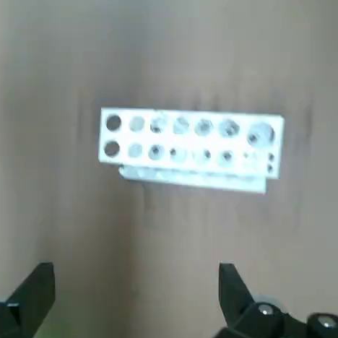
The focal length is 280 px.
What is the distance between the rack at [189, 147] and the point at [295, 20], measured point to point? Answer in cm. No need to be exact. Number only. 24
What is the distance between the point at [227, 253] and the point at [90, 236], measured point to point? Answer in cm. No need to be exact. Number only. 23
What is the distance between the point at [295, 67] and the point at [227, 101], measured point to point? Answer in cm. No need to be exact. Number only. 10
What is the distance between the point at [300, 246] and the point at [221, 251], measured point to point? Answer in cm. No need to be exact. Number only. 11
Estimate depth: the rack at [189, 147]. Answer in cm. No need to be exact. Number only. 34
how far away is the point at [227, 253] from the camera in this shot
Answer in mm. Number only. 434
